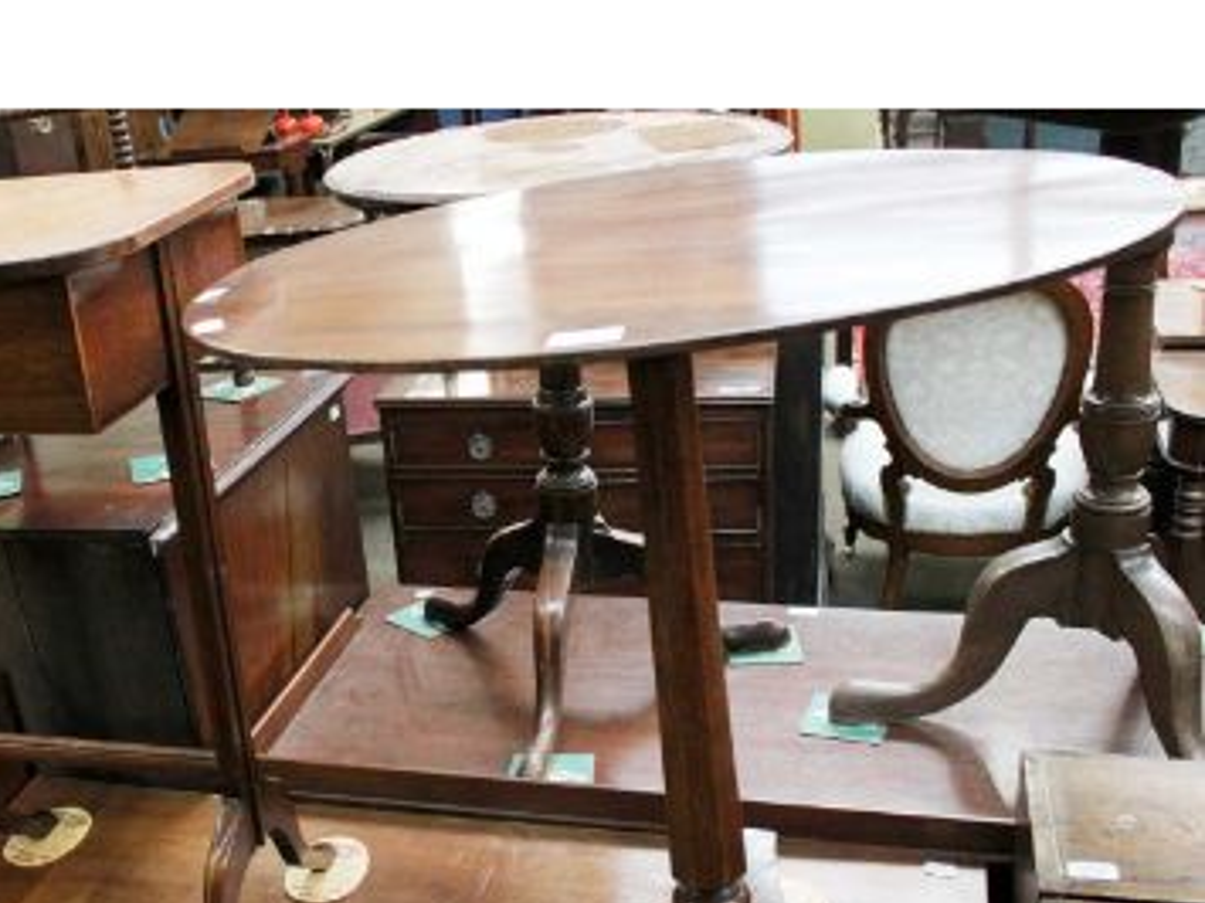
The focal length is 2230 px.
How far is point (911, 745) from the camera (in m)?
2.222
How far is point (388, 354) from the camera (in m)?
1.518
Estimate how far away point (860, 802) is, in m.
2.149
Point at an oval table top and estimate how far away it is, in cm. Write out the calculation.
Position in the image: (683, 259)
Opposite edges: (188, 320), (1179, 198)
Span in the image = sqrt((1179 - 188)**2 + (320 - 198)**2) = 998 px
Physical span ~ 74.5 cm
Distance = focal length * physical span / span in the image = 2230 * 74.5 / 998 = 166.5 cm
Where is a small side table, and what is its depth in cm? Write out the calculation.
Position in the image: (561, 385)
Opposite edges: (541, 772), (561, 113)
Span in the image = sqrt((561 - 541)**2 + (772 - 113)**2) = 659 px
Physical span ~ 72.4 cm
Distance = focal length * physical span / span in the image = 2230 * 72.4 / 659 = 245.0 cm
